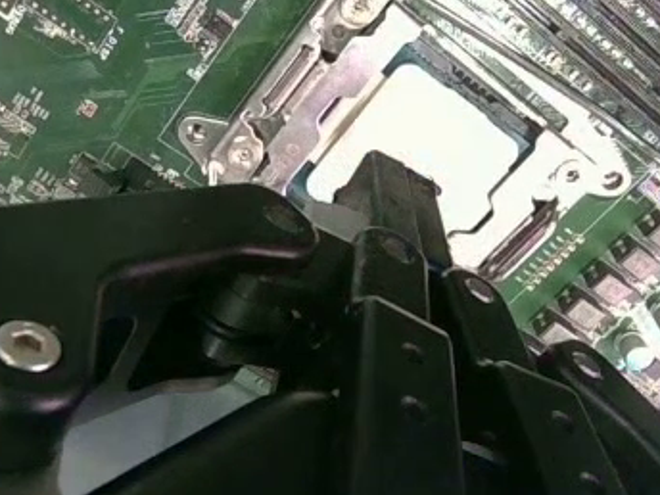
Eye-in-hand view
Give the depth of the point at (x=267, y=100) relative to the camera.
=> In this image, the depth of the point at (x=267, y=100) is roughly 187 mm.
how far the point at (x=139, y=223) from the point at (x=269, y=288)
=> Measured in 3D, the distance from the point at (x=139, y=223) to the point at (x=269, y=288) is 21 mm.
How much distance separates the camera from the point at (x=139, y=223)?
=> From the lens, the point at (x=139, y=223) is about 95 mm away.
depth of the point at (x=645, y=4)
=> Seen from the camera, the point at (x=645, y=4) lies at a depth of 177 mm.
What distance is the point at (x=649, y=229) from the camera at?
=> The point at (x=649, y=229) lies at roughly 204 mm from the camera.
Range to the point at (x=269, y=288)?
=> The z-distance from the camera to the point at (x=269, y=288) is 107 mm.
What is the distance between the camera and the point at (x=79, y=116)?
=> From the lens, the point at (x=79, y=116) is about 196 mm away.
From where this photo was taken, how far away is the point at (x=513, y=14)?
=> Seen from the camera, the point at (x=513, y=14) lies at a depth of 179 mm.
